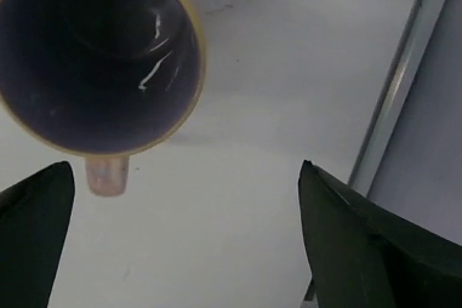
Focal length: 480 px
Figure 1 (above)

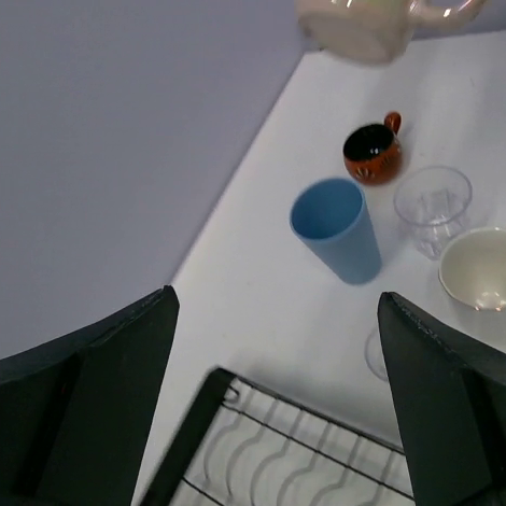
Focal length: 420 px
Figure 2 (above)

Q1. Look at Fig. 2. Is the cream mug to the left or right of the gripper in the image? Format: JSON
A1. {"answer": "right"}

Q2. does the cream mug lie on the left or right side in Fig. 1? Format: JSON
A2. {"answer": "left"}

